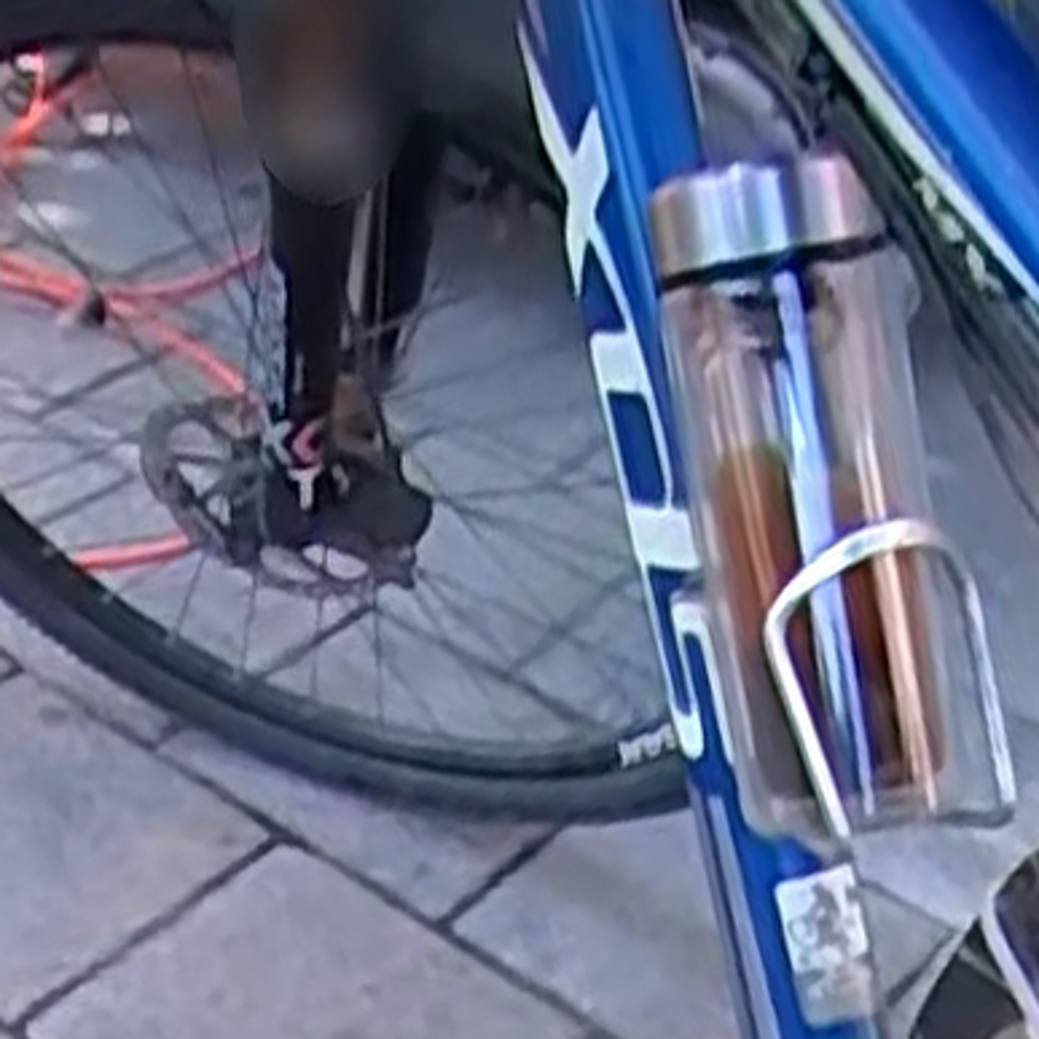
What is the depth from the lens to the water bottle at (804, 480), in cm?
61.3
